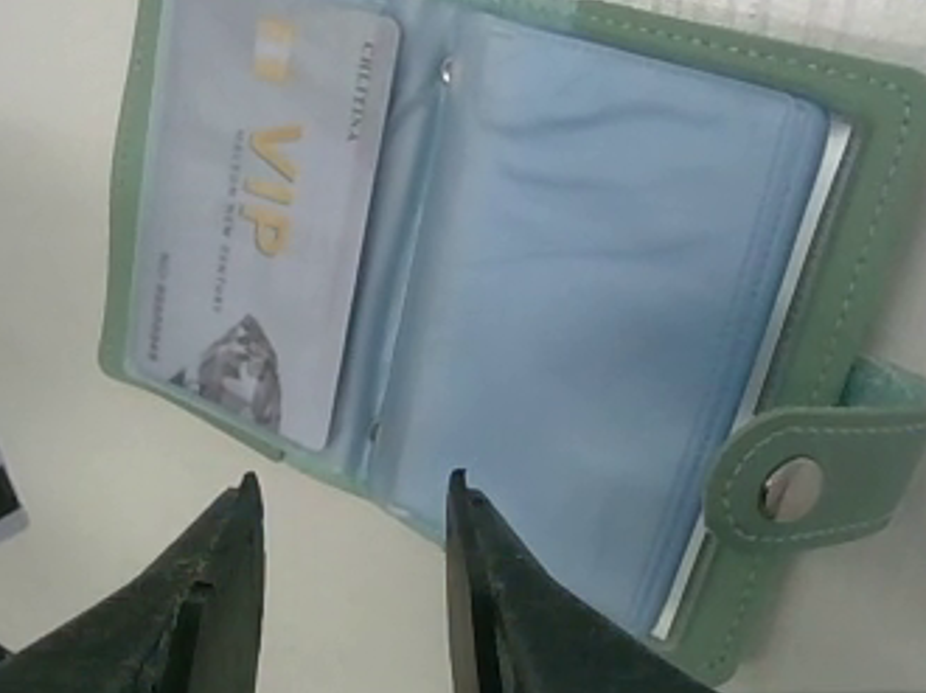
How much lateral travel brings the tool tip in line with the VIP card at (265, 223)? (in centimeters)
2.0 to the left
Tell me the along-axis distance from the gripper's tips to the VIP card at (265, 223). (in centimeters) Number only.
8.2
